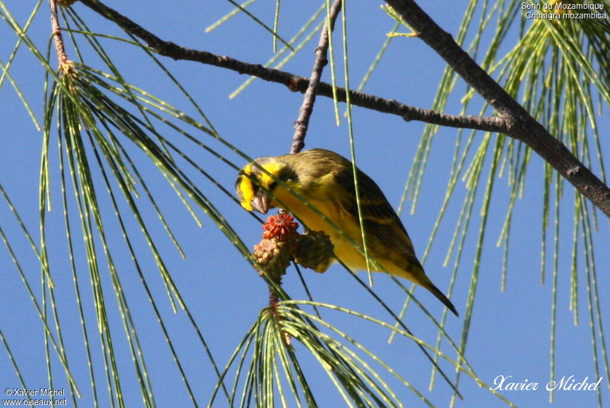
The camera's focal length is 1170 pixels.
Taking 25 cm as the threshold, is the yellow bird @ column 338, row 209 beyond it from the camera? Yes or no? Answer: Yes
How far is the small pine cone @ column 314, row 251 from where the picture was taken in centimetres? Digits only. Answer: 42.1
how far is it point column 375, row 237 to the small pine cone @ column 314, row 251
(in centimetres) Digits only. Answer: 15.1
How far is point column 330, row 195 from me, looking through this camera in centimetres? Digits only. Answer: 55.2
